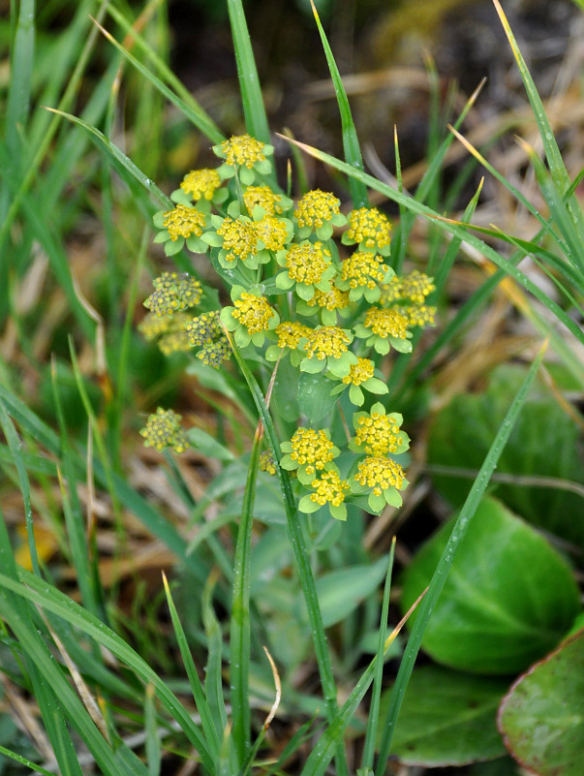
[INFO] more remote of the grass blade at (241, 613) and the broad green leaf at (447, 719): broad green leaf
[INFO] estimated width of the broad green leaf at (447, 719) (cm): 3.8
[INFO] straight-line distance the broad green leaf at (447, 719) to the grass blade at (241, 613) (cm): 10.4
